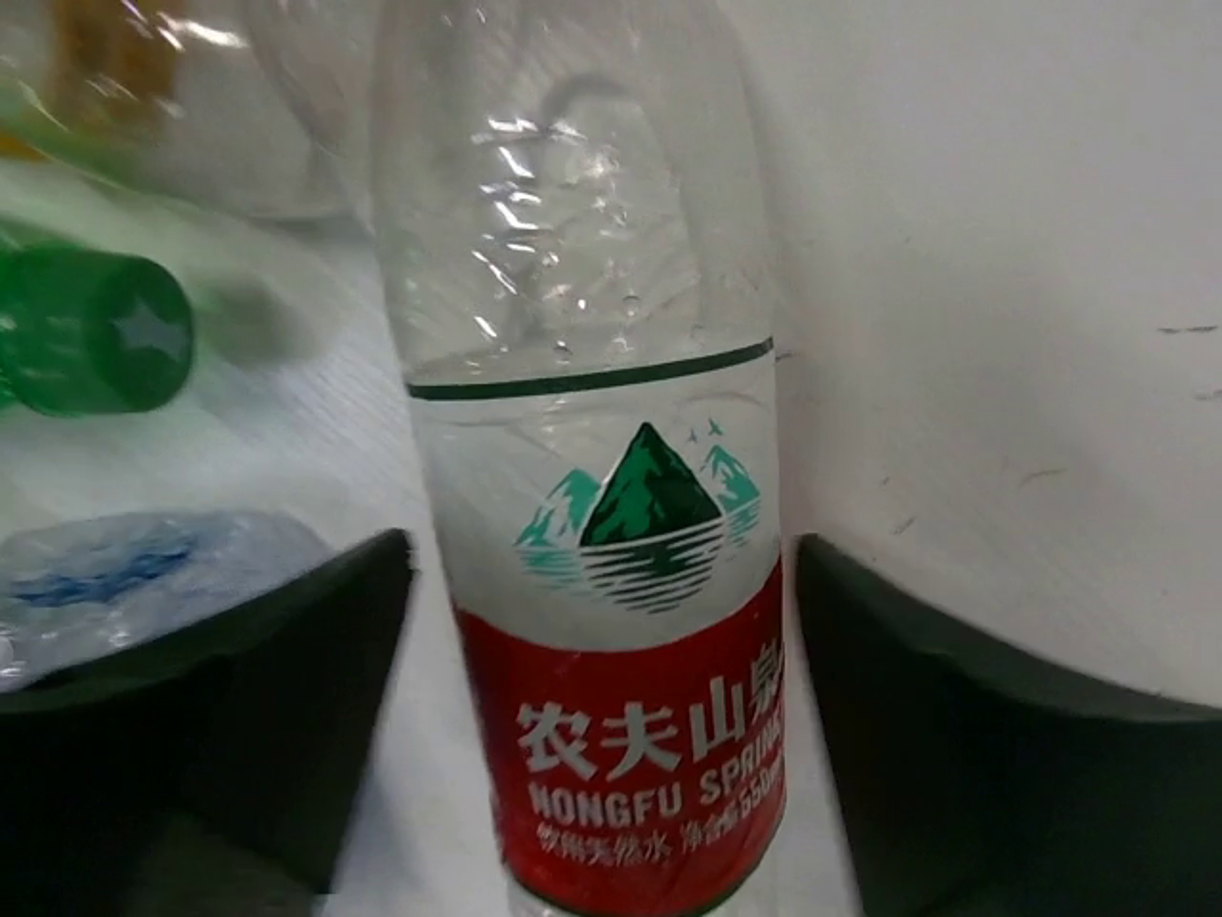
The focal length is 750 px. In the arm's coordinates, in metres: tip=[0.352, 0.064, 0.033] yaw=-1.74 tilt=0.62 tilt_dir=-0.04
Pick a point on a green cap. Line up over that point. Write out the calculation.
Green cap: at (96, 323)
Spot straight below the gripper: (598, 549)
Offset right in the image ≈ -0.085 m
Offset up in the image ≈ 0.045 m
Image right, in the arm's axes = (cos(yaw), sin(yaw)) = (cos(-1.74), sin(-1.74)) = (-0.168, -0.986)
Image up, in the arm's axes = (-sin(yaw), cos(yaw)) = (0.986, -0.168)
Move = offset right × image right + offset up × image up = -0.085 × (-0.168, -0.986) + 0.045 × (0.986, -0.168) = (0.059, 0.076) m
Target = tip + move = (0.352, 0.064) + (0.059, 0.076) = (0.411, 0.140) m
Distance to move = √(0.059² + 0.076²) = 0.096 m
Lined up already (within 0.02 m)? 0.096 ≥ 0.02, so no
